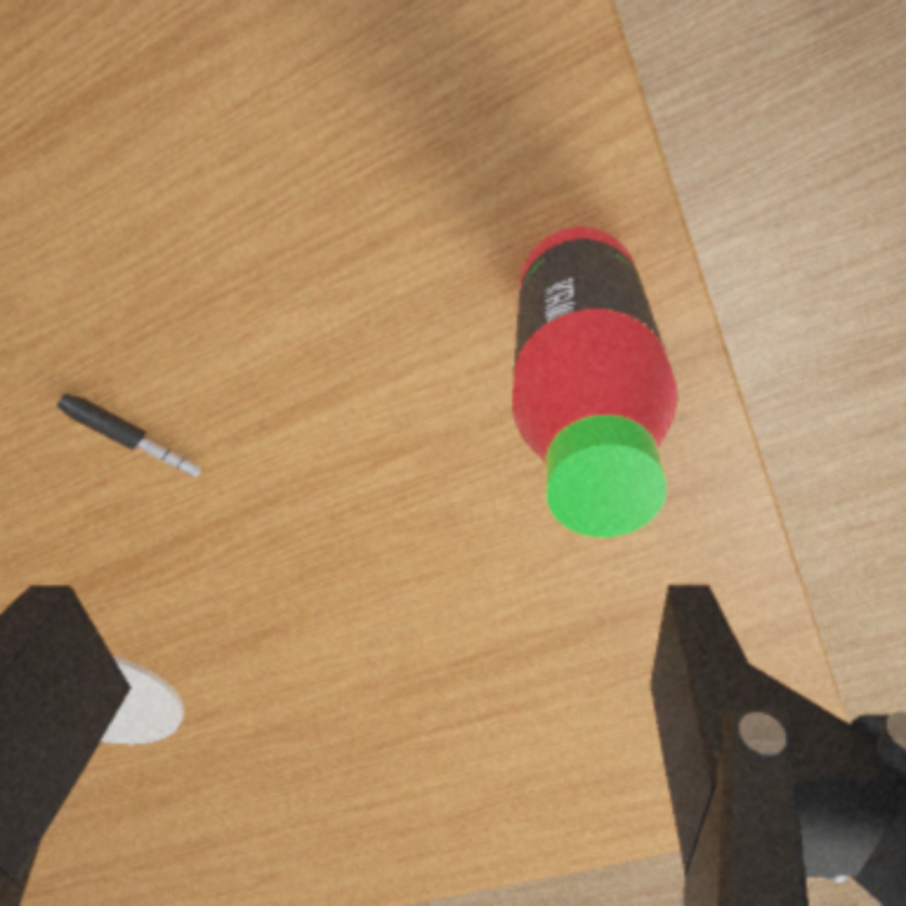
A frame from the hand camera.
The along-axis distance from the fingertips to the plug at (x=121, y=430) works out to 19.5 centimeters.
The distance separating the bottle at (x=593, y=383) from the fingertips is 9.7 centimeters.
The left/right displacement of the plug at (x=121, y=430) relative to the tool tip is 17.2 centimeters to the left.
